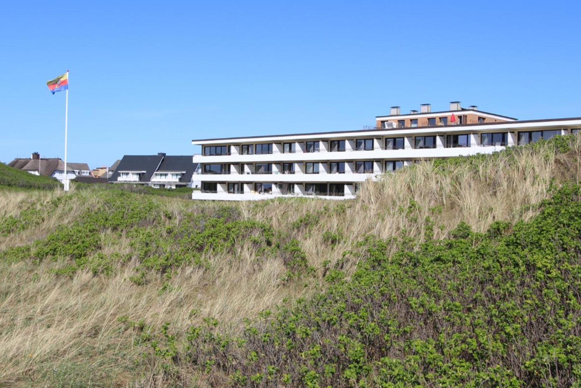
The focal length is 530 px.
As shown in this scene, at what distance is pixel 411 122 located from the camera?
6232 cm

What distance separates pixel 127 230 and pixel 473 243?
757 cm

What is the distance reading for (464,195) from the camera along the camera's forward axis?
1027 cm

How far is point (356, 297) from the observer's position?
6.40 metres

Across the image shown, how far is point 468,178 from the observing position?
1085 centimetres

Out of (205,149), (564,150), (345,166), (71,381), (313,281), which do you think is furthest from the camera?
(205,149)

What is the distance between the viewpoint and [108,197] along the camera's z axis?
51.1 feet

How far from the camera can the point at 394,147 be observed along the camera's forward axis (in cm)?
5085

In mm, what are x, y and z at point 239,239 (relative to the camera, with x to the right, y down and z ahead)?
(-1004, 888, 10445)

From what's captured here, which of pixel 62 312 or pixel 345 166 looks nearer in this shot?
pixel 62 312

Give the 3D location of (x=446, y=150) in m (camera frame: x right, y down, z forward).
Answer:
(13.47, -3.71, 46.07)

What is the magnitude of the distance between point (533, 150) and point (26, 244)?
10994mm

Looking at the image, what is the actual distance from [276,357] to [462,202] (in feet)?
20.0

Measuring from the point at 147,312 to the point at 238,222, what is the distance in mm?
3944

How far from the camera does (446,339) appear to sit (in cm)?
499

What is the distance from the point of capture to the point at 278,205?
41.8 feet

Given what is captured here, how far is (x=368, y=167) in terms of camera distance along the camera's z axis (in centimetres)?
5230

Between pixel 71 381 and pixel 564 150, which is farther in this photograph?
pixel 564 150

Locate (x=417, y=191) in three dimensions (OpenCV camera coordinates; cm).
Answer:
(264, -5, 1110)

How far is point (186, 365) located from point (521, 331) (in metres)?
3.33

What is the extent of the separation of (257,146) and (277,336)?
56.4 m

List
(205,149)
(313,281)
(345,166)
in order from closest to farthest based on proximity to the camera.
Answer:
1. (313,281)
2. (345,166)
3. (205,149)

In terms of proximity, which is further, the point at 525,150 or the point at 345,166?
the point at 345,166
